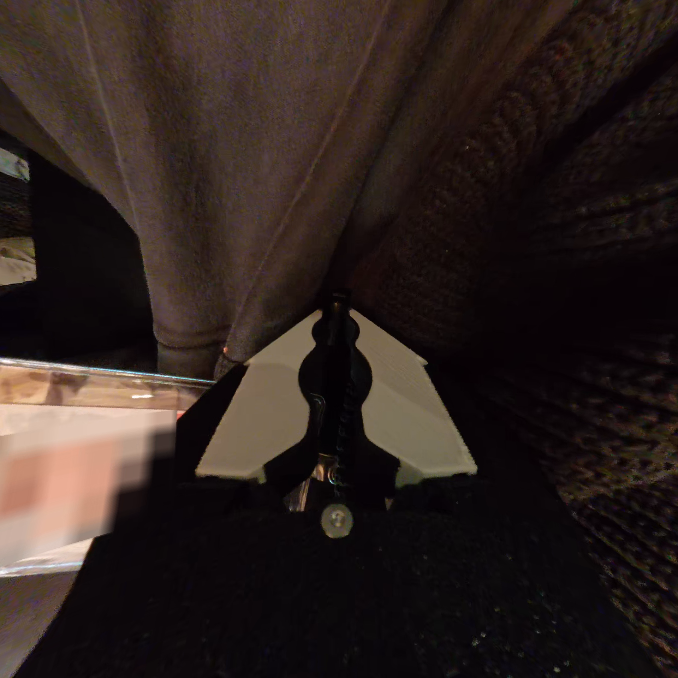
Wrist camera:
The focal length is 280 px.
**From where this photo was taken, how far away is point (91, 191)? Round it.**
It's roughly 18 centimeters from the lens.

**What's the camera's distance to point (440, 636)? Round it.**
That's 4 centimeters.

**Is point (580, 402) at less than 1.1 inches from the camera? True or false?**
False

